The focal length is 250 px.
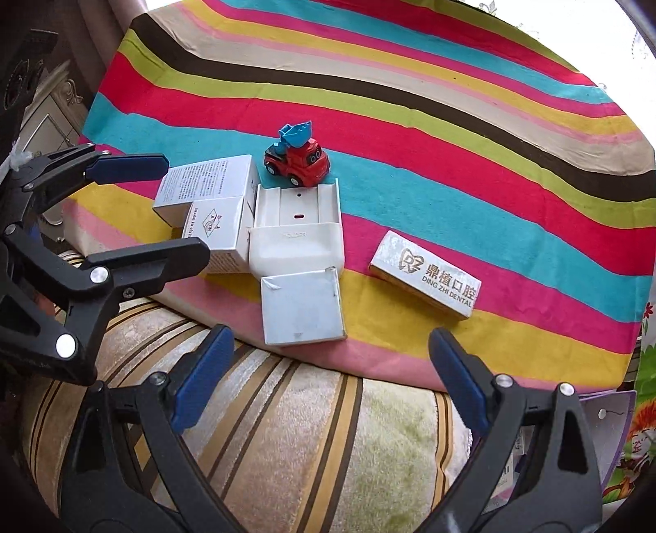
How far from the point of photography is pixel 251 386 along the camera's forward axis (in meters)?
0.124

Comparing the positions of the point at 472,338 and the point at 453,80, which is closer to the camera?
the point at 472,338

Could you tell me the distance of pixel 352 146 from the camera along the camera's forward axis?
231mm

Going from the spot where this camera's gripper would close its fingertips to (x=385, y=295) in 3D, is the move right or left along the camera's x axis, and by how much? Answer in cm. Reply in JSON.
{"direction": "right", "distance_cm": 3.6}

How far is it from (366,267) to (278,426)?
4.76 inches

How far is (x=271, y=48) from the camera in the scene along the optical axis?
1.035ft

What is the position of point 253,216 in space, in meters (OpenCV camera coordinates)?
(-0.059, -0.029, 0.182)

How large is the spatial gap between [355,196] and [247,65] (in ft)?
1.018

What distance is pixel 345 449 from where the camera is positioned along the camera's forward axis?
97 mm

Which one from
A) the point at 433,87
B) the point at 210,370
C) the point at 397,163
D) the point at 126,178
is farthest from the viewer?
the point at 433,87

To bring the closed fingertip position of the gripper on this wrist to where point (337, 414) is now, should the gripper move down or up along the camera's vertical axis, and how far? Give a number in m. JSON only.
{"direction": "down", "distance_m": 0.049}

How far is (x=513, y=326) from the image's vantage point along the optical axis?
0.529 ft

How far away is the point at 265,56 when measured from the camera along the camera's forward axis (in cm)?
31.0

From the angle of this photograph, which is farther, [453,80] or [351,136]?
[453,80]

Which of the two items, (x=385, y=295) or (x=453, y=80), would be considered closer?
(x=385, y=295)

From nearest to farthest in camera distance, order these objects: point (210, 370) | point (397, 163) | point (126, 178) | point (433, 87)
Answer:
point (210, 370), point (126, 178), point (397, 163), point (433, 87)

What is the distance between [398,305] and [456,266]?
0.059 meters

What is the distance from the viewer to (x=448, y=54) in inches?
12.59

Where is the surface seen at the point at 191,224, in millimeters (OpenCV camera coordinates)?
(-93, -20, 149)

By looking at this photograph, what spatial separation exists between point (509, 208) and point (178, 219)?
30.6 cm

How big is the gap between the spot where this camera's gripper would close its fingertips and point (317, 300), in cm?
1.7

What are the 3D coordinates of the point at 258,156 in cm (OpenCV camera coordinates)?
(-7.2, -9.6, 22.7)

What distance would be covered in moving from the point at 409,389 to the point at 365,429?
0.052 metres

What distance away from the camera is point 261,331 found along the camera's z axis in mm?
163

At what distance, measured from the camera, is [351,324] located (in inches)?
6.51

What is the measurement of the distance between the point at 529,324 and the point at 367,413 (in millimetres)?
156

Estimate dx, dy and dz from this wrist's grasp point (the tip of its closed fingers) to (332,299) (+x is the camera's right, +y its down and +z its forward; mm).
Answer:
(-1, -12, 8)
